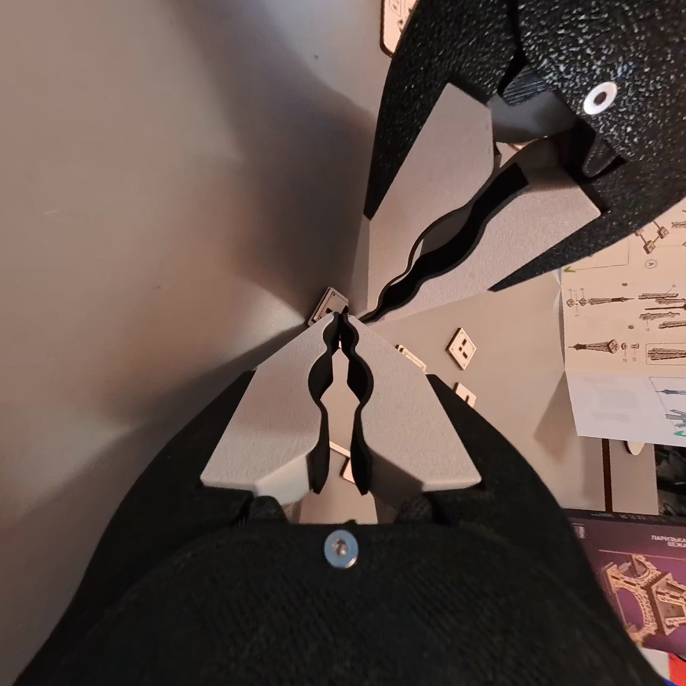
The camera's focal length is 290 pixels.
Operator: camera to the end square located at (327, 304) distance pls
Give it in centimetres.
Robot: 16.0
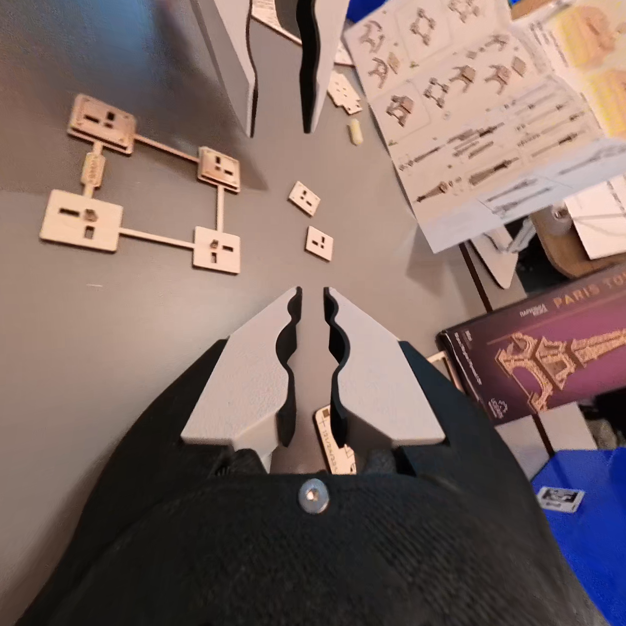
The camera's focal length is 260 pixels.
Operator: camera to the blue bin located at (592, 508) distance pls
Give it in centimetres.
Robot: 20.0
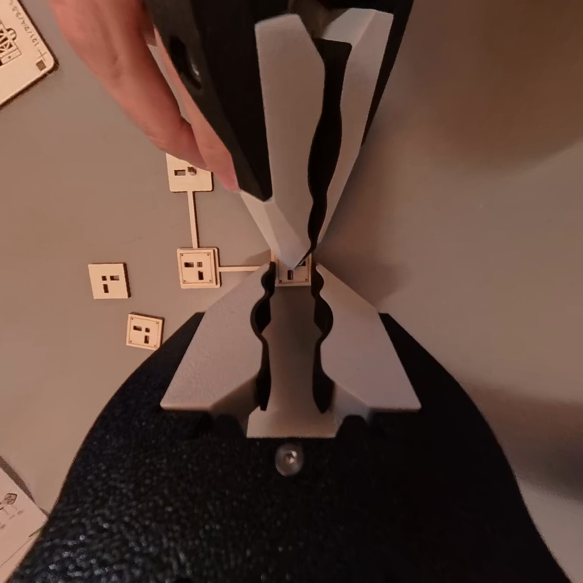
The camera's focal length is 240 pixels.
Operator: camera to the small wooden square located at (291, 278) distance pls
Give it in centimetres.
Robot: 15.6
